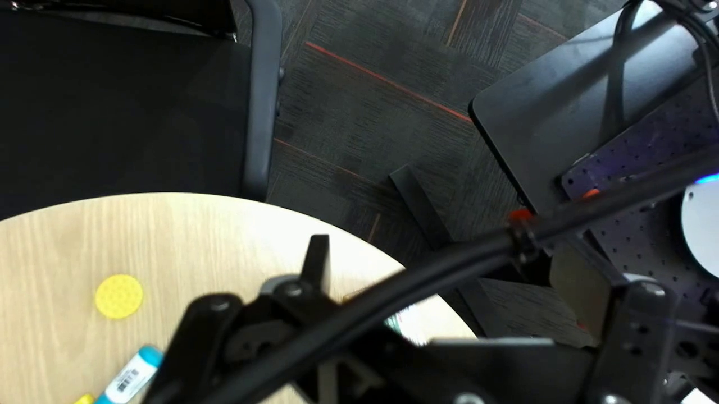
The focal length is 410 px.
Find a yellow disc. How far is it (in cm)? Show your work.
Location: (119, 295)
Endpoints: (118, 274), (118, 319)
Apparent size = 319 - 274 = 45 px
True size ≈ 4.8 cm
Depth = focal length * true size / apparent size = 410 * 4.8 / 45 = 43.7 cm
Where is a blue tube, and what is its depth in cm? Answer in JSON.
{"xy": [128, 375], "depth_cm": 41.3}
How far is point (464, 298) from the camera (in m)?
1.225
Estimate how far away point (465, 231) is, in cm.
132.8
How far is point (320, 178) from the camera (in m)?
1.244
